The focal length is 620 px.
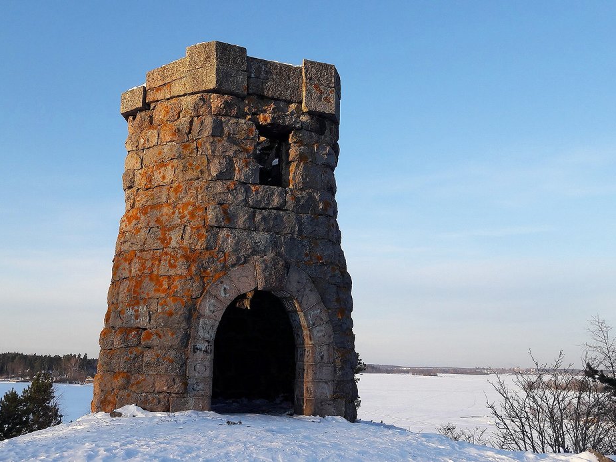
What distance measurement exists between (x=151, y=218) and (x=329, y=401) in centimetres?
289

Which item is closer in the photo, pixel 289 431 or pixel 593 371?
pixel 289 431

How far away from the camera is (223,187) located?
695cm

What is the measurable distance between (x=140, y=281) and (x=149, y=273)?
15cm

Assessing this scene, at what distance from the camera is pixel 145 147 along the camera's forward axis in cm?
743

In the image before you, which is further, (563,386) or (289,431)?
(563,386)

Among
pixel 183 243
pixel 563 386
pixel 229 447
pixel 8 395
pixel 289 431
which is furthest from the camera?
pixel 8 395

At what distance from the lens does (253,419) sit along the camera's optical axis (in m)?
6.28

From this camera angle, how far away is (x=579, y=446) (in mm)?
13122

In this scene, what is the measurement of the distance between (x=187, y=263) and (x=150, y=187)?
1165mm

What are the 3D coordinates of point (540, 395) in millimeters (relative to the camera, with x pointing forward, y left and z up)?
(14837, -5508, -3907)

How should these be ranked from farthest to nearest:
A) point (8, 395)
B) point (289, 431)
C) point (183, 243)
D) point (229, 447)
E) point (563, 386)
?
point (8, 395) → point (563, 386) → point (183, 243) → point (289, 431) → point (229, 447)

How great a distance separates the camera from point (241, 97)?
7.25 meters

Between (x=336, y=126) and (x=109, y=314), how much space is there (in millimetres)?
3601

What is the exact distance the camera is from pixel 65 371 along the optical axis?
52.3m

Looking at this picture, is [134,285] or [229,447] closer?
[229,447]

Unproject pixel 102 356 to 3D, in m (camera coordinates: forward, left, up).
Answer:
(6.87, 2.30, -1.40)

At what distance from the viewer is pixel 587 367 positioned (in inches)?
656

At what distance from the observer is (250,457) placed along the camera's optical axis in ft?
14.7

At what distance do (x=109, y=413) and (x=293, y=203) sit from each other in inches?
119

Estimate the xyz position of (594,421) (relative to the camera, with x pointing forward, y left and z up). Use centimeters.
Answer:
(1429, -652, -435)

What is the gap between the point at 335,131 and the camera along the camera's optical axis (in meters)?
7.90

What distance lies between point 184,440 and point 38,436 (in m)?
1.29
